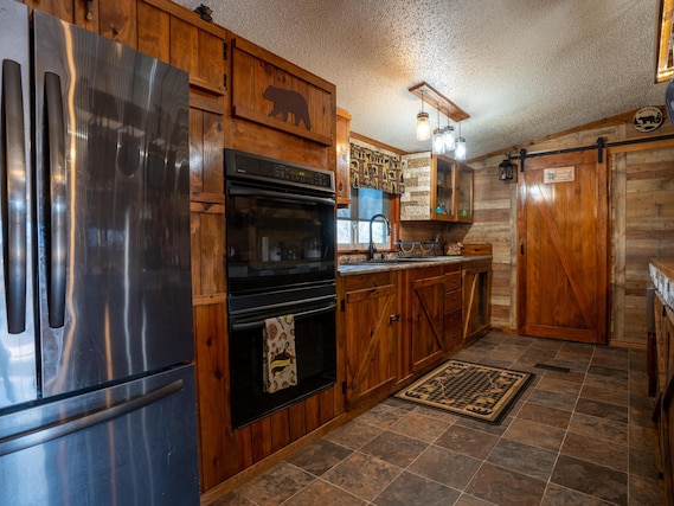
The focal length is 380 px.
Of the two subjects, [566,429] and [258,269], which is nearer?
[258,269]

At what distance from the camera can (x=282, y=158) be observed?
2.06 metres

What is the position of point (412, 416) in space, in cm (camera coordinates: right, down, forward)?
(51, 110, 251)

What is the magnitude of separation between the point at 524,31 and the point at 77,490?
3025 millimetres

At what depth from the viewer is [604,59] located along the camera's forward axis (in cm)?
273

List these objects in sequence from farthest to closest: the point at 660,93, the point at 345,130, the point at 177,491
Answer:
the point at 660,93 → the point at 345,130 → the point at 177,491

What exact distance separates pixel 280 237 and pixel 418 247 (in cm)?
284

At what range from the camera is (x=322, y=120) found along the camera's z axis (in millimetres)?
2306

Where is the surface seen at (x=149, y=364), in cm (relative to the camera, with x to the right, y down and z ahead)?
(-61, 36, 126)

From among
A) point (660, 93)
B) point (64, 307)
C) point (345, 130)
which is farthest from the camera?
point (660, 93)

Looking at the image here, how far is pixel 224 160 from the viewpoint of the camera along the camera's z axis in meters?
1.76

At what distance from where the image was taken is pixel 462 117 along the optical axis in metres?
3.40

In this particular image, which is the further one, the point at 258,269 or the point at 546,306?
the point at 546,306

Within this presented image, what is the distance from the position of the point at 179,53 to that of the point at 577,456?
2.75 m

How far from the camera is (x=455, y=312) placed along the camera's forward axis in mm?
3703

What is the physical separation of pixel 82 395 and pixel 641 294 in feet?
15.8

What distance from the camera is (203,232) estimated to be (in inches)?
65.9

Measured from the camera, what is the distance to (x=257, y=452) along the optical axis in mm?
1899

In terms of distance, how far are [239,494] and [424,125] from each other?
2513 millimetres

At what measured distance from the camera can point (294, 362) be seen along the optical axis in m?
2.01

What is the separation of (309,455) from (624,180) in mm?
4149

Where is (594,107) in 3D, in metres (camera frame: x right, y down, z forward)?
(2.52, -1.43, 3.60)

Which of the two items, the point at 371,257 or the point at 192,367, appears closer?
the point at 192,367
